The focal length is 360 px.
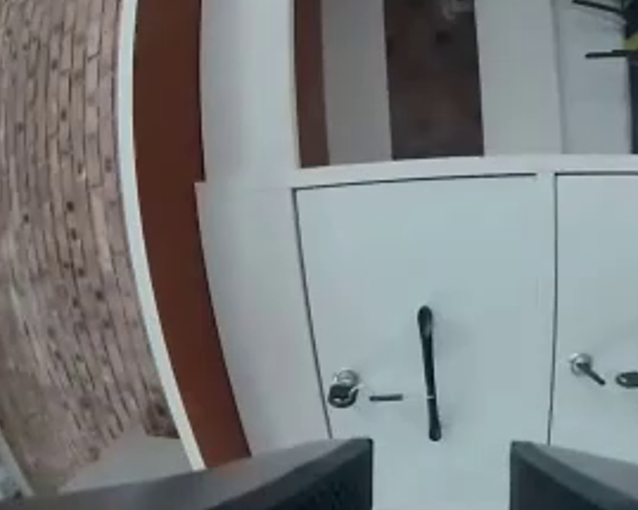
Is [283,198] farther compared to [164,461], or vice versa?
[164,461]

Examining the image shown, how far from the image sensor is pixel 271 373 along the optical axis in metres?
0.29

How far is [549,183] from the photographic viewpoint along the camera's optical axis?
21.1 cm

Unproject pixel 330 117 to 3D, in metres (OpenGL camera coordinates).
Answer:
(0.014, 0.264, -0.687)

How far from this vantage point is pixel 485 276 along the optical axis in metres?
0.23

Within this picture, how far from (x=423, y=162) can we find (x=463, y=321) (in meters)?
0.12

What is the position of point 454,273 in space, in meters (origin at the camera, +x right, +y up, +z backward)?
(0.093, -0.013, -0.239)

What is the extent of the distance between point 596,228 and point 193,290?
0.980ft

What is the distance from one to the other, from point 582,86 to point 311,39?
1.706 feet

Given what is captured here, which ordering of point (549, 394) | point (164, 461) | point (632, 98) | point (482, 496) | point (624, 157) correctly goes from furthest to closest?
point (164, 461)
point (632, 98)
point (482, 496)
point (549, 394)
point (624, 157)

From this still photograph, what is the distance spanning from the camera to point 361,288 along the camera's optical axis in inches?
10.20

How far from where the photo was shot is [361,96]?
26.20 inches

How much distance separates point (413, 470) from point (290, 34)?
0.36 meters

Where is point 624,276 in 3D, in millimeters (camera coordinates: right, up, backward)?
(222, -14, -201)

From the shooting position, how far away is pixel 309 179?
25.9cm

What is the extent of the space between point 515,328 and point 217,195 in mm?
243

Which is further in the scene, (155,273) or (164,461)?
(164,461)

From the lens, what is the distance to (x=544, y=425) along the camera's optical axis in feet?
0.77

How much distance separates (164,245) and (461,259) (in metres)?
0.20

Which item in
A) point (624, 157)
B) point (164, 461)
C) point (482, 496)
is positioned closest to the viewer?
point (624, 157)

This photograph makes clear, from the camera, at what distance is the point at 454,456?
26.1 centimetres

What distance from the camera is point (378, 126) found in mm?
667
